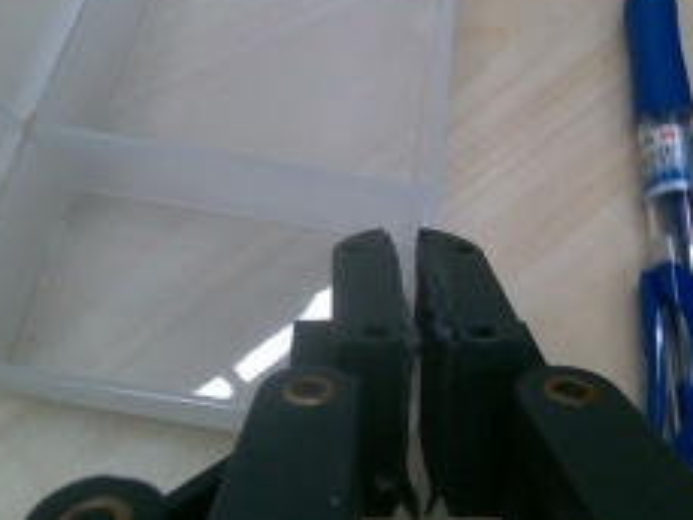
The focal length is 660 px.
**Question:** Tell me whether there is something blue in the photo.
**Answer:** Yes, there is a blue pen on the right.

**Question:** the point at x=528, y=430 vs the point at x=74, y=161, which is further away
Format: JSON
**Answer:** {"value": "point at x=74, y=161"}

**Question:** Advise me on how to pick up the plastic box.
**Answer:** Grip a side wall gently.

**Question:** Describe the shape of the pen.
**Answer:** The pen is long, thin and roughly cylindrical.

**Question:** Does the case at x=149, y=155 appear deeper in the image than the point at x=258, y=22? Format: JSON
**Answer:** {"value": false}

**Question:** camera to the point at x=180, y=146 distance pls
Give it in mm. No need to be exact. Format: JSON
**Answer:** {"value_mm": 132}

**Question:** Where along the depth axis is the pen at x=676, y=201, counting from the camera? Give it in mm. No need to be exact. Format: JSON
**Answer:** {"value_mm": 133}

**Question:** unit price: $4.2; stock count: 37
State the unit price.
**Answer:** $4.2

